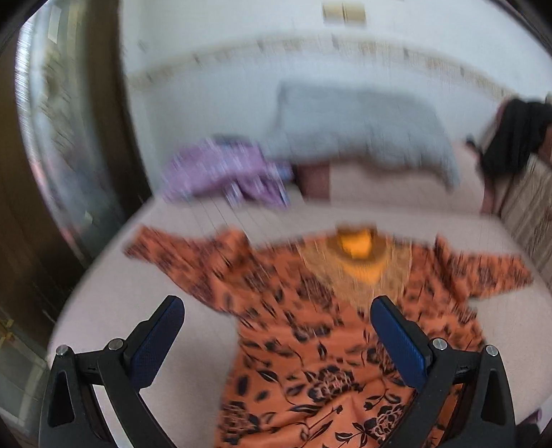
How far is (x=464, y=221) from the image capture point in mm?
574

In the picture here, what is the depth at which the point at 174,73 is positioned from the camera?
79.7 centimetres

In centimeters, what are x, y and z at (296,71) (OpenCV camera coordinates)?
(8.5, -62.6, 74.2)

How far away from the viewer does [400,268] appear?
421 millimetres

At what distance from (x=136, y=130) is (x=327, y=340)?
123.1 centimetres

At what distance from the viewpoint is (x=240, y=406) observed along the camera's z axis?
0.226m

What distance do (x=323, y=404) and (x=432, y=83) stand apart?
3.685 feet

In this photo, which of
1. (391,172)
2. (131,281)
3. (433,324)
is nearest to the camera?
(433,324)

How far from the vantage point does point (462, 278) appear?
33.6cm

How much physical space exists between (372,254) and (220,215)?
1.400 ft

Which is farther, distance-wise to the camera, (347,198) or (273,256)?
(347,198)

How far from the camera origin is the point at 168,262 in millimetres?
471

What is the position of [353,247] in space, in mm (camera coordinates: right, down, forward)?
(180, 54, 487)

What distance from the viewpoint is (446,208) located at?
611 mm

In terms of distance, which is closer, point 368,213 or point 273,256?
point 273,256

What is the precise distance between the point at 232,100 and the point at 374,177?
68.5 cm

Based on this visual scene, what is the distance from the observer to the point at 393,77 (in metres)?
0.663

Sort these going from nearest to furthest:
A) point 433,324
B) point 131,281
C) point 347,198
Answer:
1. point 433,324
2. point 131,281
3. point 347,198

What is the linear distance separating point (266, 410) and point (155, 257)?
1.414 feet

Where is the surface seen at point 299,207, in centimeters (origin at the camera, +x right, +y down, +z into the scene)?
(7.0, -4.9, 66.2)

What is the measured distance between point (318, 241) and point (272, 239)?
0.112 m

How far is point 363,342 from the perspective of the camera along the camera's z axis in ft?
0.988

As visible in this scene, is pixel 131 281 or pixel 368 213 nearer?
pixel 131 281
